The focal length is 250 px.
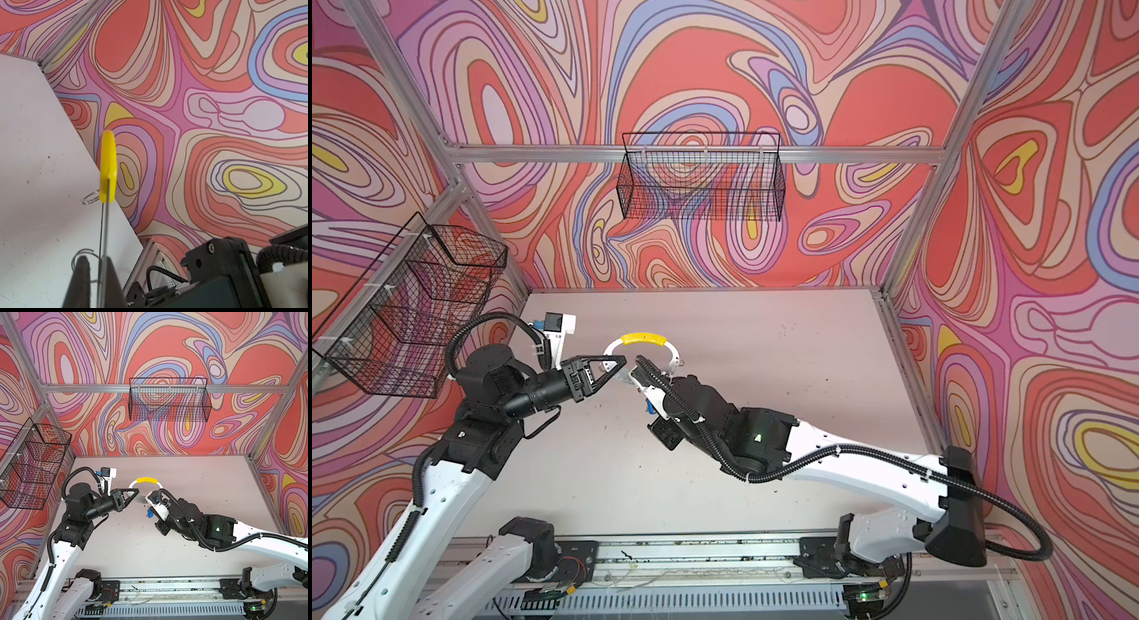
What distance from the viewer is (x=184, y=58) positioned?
0.778 metres

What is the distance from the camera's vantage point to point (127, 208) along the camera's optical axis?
2.972ft

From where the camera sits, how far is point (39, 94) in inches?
28.40

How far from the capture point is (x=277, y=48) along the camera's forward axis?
0.727 meters

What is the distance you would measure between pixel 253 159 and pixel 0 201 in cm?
66.9

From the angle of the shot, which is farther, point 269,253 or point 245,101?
point 245,101

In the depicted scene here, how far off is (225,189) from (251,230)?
125 mm

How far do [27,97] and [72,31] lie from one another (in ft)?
1.045

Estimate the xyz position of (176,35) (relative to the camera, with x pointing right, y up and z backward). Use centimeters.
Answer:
(6.4, 34.3, -77.2)

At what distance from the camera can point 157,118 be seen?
2.707 ft

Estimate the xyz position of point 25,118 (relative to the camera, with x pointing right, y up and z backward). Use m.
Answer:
(-0.350, 0.092, -0.608)

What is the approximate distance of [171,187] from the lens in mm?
852

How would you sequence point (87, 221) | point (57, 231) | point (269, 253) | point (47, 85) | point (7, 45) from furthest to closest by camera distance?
1. point (47, 85)
2. point (7, 45)
3. point (87, 221)
4. point (57, 231)
5. point (269, 253)

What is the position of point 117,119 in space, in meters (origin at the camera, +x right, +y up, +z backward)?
(-0.134, 0.115, -0.857)

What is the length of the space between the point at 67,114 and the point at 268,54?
658 mm

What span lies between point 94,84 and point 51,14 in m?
0.258

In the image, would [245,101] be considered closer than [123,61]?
Yes

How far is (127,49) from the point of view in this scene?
81.2 cm

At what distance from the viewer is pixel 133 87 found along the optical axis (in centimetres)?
82.6

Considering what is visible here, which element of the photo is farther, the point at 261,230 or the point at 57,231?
the point at 261,230

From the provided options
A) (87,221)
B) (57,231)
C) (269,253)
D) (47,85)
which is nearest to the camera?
(269,253)

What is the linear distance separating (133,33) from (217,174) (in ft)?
1.625

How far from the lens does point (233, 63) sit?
0.754 metres
